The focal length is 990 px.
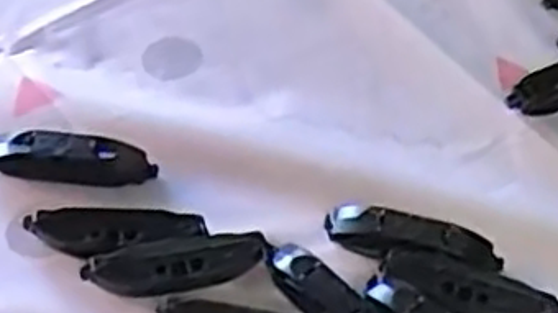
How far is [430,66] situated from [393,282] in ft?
0.464

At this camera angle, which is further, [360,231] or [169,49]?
[169,49]

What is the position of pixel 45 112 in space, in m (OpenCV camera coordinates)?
(-0.116, -0.022, 0.503)

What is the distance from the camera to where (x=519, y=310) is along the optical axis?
424mm

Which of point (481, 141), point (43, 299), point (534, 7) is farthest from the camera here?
point (534, 7)

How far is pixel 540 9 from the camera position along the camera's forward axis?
0.550 m

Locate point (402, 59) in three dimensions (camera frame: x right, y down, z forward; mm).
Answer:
(67, -52, 534)

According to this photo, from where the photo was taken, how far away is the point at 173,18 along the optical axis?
1.811 ft

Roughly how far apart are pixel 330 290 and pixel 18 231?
15.0cm

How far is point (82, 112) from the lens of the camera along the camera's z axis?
51.3cm

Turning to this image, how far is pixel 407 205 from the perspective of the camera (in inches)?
17.99

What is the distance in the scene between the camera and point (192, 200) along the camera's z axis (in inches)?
19.02

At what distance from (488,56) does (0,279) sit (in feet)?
0.899

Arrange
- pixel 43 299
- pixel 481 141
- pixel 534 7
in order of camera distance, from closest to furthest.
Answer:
1. pixel 43 299
2. pixel 481 141
3. pixel 534 7

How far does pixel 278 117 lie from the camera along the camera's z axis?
503mm

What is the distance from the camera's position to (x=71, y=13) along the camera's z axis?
0.553 metres

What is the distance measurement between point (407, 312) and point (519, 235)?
0.073 metres

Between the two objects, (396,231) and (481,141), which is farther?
(481,141)

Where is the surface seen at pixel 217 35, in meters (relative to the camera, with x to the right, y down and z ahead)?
(-0.033, -0.066, 0.546)

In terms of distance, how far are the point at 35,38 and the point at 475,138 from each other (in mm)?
240

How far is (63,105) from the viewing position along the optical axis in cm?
51.6

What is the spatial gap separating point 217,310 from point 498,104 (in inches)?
7.42
